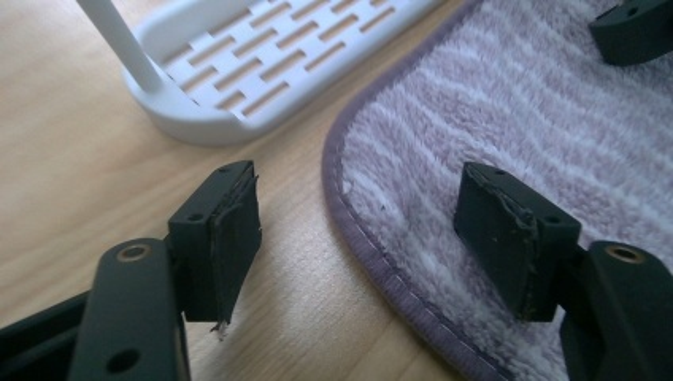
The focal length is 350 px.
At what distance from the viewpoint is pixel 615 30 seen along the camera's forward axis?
4.72 inches

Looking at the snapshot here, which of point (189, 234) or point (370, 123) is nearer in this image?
point (189, 234)

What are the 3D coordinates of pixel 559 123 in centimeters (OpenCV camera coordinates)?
(8.6, -2.6, 13.1)

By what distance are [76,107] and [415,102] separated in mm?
132

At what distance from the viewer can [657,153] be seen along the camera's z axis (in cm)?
12.6

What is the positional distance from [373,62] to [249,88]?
0.172 feet

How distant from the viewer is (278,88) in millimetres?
136

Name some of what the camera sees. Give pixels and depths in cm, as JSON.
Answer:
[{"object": "bound hem", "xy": [373, 257], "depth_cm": 10.3}]

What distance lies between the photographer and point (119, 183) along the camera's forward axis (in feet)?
0.395

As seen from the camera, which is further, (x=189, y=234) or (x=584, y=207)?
(x=584, y=207)

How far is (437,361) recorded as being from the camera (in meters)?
0.098

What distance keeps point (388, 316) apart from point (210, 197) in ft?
0.206

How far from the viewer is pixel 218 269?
0.070 m

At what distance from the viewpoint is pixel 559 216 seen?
6.4 centimetres

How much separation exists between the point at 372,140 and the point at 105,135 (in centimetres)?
10.0

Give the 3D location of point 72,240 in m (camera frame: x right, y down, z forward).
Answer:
(-0.086, 0.016, 0.112)

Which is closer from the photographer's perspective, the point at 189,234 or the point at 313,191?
the point at 189,234

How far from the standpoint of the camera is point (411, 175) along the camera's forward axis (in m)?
0.120
